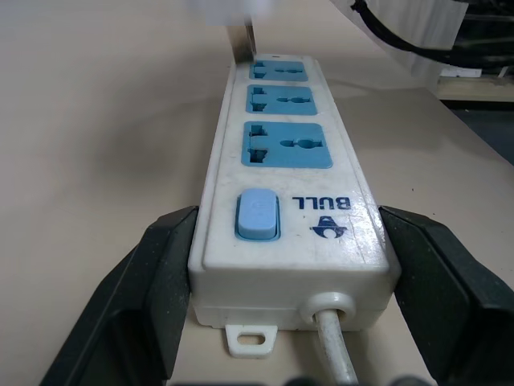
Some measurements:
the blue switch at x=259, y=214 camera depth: 3.6 in
